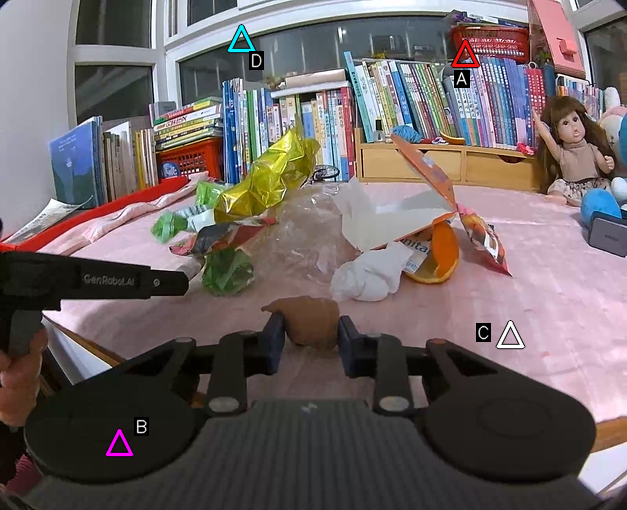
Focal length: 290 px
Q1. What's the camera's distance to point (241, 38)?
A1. 79.8 cm

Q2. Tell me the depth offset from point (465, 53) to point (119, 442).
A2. -49.2 cm

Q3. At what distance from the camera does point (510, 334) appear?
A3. 15.3 cm

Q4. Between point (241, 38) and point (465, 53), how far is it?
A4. 72.4 cm

